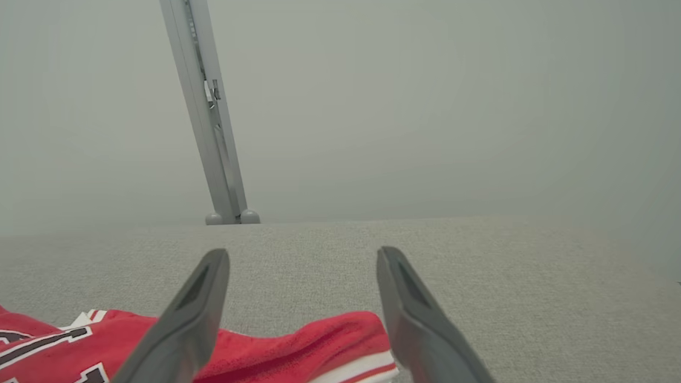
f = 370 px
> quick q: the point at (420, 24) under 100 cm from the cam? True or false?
True
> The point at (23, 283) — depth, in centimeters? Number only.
34.1
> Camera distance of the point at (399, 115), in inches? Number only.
26.1
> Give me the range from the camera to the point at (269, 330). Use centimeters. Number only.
27.3
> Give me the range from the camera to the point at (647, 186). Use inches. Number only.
27.1
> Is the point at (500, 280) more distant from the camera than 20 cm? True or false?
True
